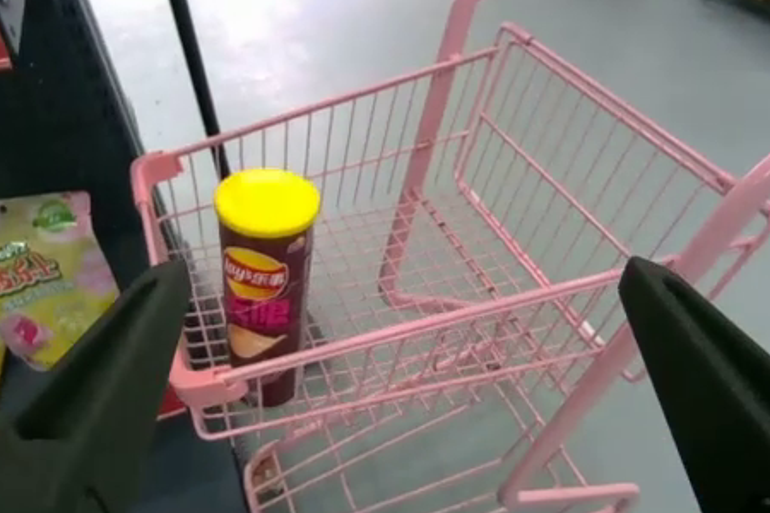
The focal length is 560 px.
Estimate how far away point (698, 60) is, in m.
2.40
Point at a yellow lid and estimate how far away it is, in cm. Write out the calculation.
Pixel: (267, 199)
Edge pixels: (216, 204), (319, 204)
Apparent span = 319 - 216 = 103 px
Actual span ≈ 6.6 cm
Depth = focal length × actual span / apparent span = 560 × 6.6 / 103 = 35.9 cm
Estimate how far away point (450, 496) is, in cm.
103.6
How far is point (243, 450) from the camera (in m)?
1.06
